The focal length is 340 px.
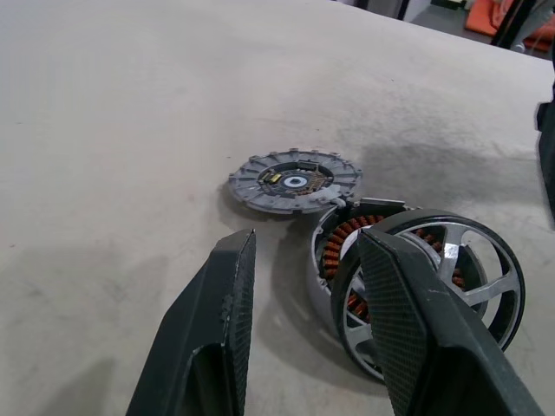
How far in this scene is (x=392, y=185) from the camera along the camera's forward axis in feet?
0.856

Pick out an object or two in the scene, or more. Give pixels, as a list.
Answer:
- housing [346,251]

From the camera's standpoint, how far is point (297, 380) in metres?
0.151

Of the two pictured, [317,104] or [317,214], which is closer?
[317,214]

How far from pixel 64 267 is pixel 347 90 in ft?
1.024

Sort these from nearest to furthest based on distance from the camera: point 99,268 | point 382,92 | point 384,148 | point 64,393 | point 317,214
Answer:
point 64,393, point 99,268, point 317,214, point 384,148, point 382,92

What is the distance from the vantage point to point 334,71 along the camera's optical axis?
0.402m

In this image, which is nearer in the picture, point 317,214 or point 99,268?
point 99,268

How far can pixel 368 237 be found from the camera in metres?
0.101

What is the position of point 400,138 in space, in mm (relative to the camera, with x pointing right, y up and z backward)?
(113, 66, -311)

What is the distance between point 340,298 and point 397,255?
74 mm

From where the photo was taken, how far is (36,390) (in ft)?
0.453

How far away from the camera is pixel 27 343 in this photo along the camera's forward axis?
151 mm

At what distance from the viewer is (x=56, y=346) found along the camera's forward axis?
0.494 ft

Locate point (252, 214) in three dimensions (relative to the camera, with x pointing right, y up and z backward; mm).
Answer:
(-15, -2, -222)

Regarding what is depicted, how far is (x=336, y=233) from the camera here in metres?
0.189

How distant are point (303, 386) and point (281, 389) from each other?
10mm

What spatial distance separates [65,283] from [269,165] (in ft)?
0.464
